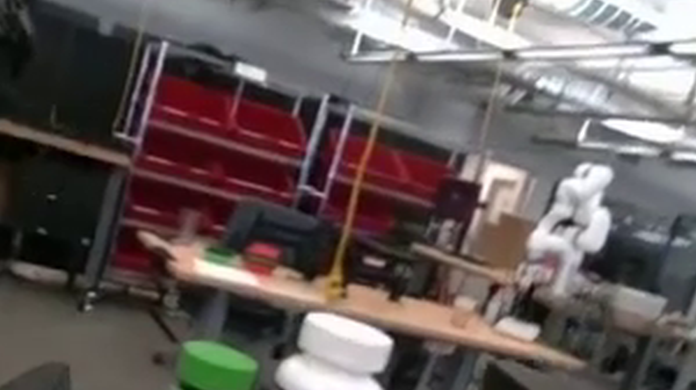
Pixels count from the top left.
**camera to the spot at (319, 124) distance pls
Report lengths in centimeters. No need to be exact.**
479

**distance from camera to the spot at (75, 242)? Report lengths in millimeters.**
4052

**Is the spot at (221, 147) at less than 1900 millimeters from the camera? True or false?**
False

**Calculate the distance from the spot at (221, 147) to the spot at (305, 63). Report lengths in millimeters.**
984

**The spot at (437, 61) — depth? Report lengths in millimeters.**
5327

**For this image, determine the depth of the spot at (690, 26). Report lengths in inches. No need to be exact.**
200

